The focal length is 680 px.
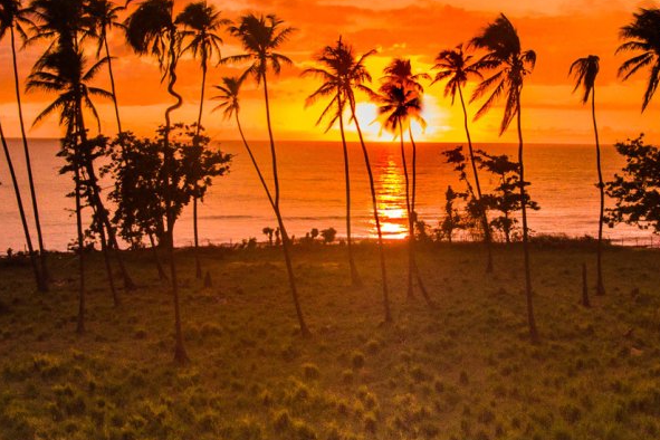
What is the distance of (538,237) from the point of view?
6934 centimetres

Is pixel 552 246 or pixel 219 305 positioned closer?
pixel 219 305

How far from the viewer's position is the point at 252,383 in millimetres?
27050

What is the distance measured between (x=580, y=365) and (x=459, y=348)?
5366 mm

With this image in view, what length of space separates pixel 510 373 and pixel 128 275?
35272 mm

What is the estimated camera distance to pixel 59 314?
1569 inches

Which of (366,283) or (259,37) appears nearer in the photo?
(259,37)

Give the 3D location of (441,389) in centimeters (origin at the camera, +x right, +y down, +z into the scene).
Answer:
(418, 626, 2605)

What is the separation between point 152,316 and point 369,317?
41.2ft

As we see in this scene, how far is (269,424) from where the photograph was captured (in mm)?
22397

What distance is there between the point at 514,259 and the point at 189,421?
136 ft

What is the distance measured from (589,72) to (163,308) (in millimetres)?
27571

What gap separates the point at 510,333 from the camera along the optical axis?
3378 centimetres

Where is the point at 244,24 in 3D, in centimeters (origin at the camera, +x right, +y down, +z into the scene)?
(-405, -925, 3124)

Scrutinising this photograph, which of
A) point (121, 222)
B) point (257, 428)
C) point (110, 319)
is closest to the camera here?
point (257, 428)

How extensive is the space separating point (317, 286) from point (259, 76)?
1991 cm

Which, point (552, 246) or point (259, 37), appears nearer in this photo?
point (259, 37)

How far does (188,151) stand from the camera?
50429mm

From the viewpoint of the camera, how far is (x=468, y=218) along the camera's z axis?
256 ft

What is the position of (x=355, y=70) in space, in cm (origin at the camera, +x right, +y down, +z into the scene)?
(133, -776, 3462)

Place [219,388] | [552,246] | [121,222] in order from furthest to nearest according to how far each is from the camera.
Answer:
[552,246] → [121,222] → [219,388]

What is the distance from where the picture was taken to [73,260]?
60.6 meters

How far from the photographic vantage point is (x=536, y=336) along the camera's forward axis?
31.9m
